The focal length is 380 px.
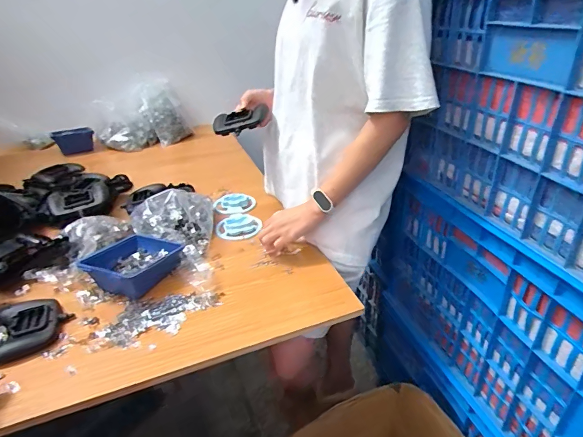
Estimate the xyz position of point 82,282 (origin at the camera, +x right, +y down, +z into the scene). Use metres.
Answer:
(-0.372, 0.114, 0.725)

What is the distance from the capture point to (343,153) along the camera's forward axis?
0.689m

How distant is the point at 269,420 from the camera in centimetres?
120.4

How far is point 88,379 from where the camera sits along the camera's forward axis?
0.554 metres

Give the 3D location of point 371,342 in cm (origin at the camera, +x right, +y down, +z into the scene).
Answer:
(30.4, 46.7, 139.4)

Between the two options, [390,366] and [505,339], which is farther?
[390,366]

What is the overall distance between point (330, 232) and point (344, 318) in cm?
19.9

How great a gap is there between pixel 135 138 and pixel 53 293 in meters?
0.748

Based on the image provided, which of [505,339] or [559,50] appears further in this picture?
[505,339]

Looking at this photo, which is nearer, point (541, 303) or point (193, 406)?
point (541, 303)

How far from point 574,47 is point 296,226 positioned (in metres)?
0.514

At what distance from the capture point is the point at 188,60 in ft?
4.677

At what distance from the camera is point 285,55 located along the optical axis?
0.753 m

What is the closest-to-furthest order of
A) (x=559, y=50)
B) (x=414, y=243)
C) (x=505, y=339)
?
(x=559, y=50) → (x=505, y=339) → (x=414, y=243)

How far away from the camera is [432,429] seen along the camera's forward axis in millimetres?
920

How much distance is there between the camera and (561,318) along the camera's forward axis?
1.845 ft

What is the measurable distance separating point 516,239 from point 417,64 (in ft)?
1.100

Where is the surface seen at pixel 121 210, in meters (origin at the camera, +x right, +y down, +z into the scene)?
(-0.415, -0.022, 0.987)

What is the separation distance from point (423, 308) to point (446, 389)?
19.6 centimetres

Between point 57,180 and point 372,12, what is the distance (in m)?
0.938

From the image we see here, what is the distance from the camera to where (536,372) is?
62.0 cm

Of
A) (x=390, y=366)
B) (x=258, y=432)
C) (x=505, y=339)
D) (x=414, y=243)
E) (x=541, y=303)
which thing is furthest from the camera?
(x=390, y=366)

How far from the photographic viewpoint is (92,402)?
0.529m
